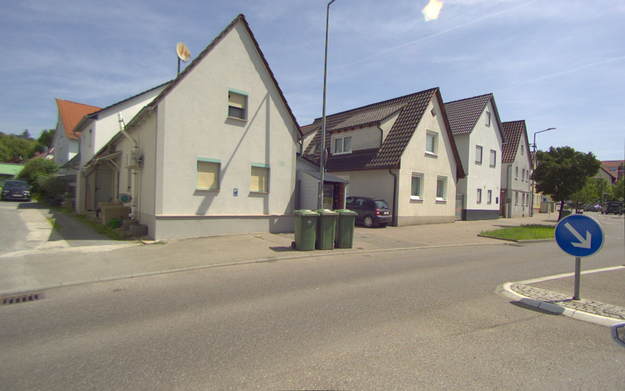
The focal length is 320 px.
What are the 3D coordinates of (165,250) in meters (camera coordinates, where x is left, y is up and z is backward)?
(3.54, -1.19, -7.56)

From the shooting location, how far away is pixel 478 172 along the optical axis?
77.7 ft

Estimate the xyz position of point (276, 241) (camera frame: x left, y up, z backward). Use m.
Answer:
(1.12, -1.21, -9.33)

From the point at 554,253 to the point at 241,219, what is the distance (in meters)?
9.31

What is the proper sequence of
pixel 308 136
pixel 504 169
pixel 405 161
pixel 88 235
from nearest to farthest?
pixel 88 235
pixel 405 161
pixel 308 136
pixel 504 169

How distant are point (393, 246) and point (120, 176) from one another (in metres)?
11.8

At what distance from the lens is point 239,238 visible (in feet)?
30.7

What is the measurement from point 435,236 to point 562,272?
538 cm

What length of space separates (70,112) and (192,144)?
37.2 metres

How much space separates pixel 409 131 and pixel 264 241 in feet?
36.6

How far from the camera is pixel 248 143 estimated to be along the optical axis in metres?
11.1

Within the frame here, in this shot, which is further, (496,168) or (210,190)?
(496,168)

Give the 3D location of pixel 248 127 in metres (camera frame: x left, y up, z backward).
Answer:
(2.29, 2.35, -11.09)

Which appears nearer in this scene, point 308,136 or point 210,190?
point 210,190

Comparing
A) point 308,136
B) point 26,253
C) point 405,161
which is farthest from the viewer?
point 308,136

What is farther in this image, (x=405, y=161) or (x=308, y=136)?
(x=308, y=136)

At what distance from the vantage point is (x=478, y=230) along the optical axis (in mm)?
13523

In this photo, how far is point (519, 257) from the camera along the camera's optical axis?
27.0 ft

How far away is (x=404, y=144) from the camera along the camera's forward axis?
1702 cm

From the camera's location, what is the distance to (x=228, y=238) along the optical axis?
9323mm

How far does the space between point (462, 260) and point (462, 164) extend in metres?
16.9

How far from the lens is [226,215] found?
10.5 m

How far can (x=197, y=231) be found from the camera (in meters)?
9.93
